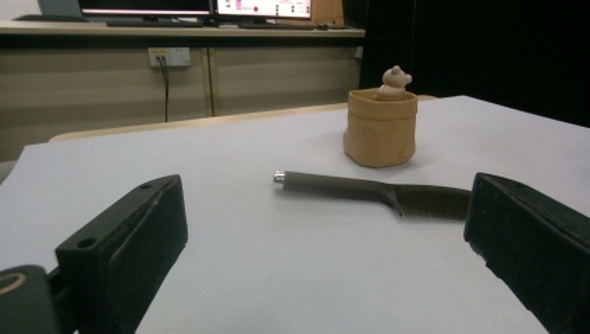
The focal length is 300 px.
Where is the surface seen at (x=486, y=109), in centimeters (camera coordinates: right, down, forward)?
(37.8, -11.5, 59.3)

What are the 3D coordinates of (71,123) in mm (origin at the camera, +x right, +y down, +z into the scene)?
(-926, -183, 1240)

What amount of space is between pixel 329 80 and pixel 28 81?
4.505 ft

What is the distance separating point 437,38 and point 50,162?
1.348 m

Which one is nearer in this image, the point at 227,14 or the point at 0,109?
the point at 0,109

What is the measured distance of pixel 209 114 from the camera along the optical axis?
4.987 feet

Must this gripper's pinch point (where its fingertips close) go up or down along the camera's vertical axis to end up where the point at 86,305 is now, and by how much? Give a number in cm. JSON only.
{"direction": "down", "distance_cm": 1.9}

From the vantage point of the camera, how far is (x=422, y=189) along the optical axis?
11.48 inches

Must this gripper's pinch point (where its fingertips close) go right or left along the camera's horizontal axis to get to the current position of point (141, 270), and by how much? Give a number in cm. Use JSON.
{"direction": "left", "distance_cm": 4.5}

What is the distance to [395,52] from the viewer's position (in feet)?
4.657

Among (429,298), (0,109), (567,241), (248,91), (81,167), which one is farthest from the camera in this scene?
(248,91)

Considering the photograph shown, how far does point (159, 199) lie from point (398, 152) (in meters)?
0.302

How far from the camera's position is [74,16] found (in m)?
1.521

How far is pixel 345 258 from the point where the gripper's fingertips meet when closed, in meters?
0.126

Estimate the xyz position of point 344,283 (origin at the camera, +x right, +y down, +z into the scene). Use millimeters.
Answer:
(33, 77, 201)

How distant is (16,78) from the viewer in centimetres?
110.5

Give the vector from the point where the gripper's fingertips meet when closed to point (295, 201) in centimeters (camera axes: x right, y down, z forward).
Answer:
(-0.9, 2.4, 17.0)

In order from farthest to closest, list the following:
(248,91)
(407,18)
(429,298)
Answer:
(248,91)
(407,18)
(429,298)

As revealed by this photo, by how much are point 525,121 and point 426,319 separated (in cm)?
51.2

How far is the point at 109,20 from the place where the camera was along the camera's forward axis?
1.443m

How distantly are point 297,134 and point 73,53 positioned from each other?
1183mm

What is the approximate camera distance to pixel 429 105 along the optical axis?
0.597 m

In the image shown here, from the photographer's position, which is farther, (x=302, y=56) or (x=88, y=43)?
(x=302, y=56)

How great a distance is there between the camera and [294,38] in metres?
1.533

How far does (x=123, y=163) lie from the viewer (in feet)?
1.093

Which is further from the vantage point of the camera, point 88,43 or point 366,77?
point 366,77

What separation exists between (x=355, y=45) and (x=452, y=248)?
1.675 metres
